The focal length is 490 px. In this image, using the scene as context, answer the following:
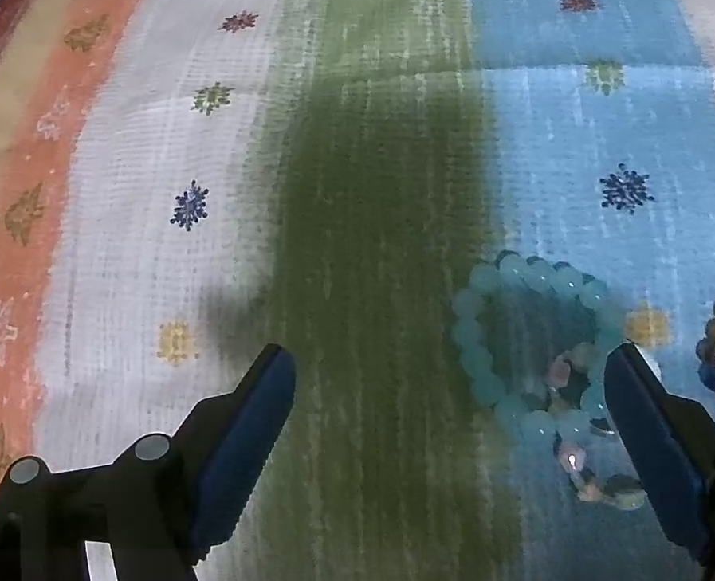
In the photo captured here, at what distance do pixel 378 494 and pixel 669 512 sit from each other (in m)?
0.11

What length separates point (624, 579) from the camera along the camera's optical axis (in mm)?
135

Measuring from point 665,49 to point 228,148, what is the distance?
0.720ft

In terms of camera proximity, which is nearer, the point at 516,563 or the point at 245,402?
the point at 245,402

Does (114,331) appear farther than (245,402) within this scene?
Yes

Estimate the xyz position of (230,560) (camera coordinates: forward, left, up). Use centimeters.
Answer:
(16.2, 5.2, -10.2)

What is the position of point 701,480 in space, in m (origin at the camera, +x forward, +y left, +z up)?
(0.062, -0.054, -0.034)

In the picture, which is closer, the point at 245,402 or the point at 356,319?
the point at 245,402

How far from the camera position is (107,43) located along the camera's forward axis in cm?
26.4

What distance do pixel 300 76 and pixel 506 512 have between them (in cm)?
20.8

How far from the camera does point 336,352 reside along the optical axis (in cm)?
17.9

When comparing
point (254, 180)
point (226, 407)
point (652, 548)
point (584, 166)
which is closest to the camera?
point (226, 407)

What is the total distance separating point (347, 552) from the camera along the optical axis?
0.511ft

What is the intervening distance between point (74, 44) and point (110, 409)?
252 millimetres

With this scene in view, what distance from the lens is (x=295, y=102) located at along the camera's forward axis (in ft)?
0.71

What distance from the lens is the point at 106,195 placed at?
223 mm

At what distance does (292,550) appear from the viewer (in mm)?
159

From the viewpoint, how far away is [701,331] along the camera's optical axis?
0.15 m

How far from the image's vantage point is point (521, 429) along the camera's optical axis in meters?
0.16

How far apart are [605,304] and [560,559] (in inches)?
3.80

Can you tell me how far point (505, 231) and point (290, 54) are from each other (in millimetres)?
141

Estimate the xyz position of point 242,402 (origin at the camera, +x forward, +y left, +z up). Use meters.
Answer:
(0.098, 0.024, -0.023)

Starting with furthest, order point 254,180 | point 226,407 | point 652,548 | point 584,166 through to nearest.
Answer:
point 254,180
point 584,166
point 652,548
point 226,407
